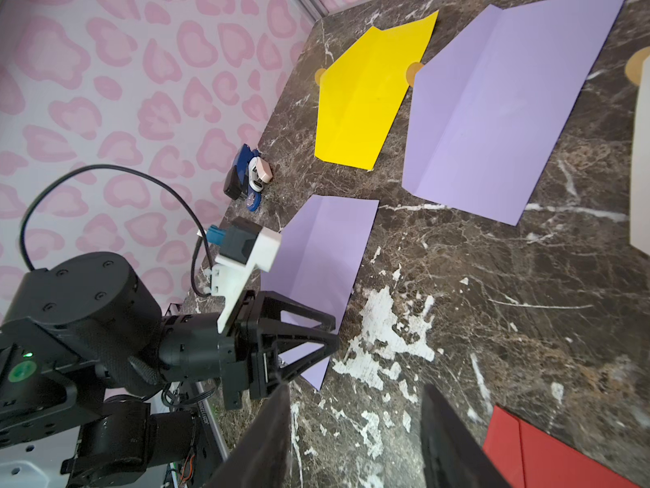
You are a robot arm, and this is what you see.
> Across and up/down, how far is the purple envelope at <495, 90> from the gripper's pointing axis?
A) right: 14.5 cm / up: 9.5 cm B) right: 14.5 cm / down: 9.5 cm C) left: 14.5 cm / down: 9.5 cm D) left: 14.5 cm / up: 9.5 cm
A
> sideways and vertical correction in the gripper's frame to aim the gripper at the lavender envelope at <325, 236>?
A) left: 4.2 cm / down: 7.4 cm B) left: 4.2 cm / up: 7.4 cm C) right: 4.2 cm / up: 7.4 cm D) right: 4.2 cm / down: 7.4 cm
A
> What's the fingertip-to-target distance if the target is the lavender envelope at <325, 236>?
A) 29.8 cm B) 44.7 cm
A
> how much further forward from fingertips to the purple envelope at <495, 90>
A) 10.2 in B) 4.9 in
A
